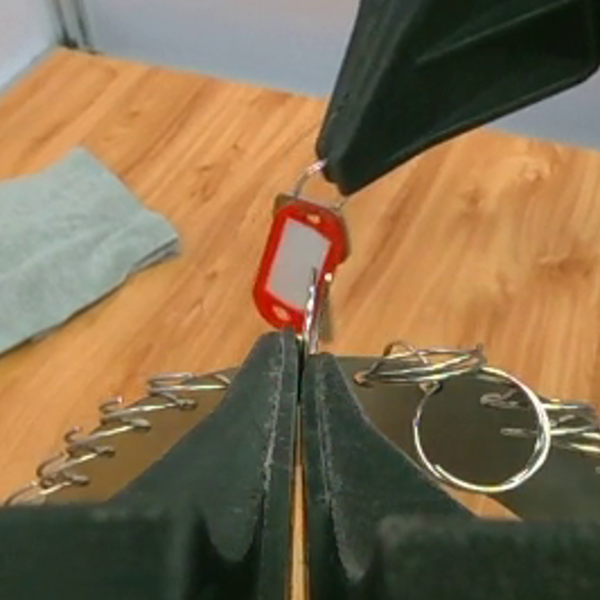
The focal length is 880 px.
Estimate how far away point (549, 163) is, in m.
0.78
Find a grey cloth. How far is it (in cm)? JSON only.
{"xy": [5, 258], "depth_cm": 69.1}
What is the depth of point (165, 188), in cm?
78.5
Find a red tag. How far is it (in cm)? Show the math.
Location: (305, 246)
Endpoints: (262, 255), (329, 274)
Size in the image = √((329 - 262)² + (274 - 255)²) = 70 px
Real size ≈ 1.9 cm
Distance = focal length × real size / size in the image = 880 × 1.9 / 70 = 23.9 cm
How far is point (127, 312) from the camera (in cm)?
67.6
